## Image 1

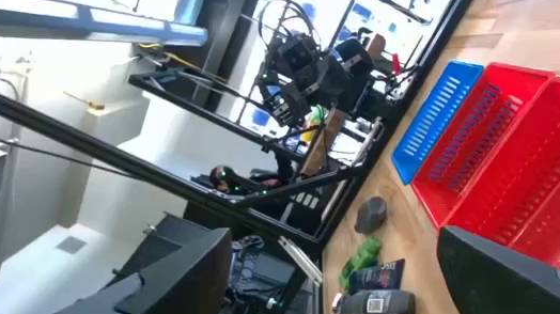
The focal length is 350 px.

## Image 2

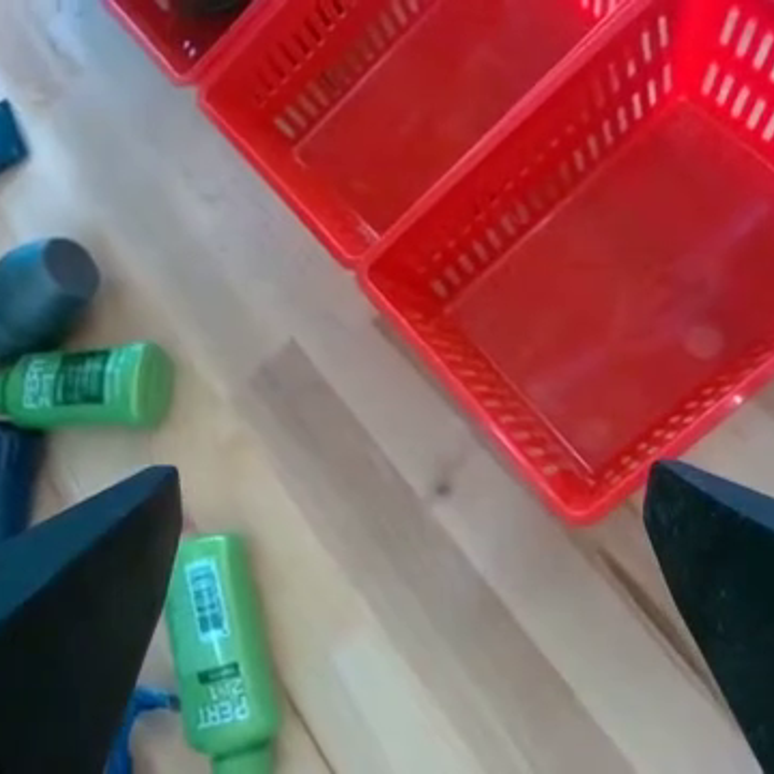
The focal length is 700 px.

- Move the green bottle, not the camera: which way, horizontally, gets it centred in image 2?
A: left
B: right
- B
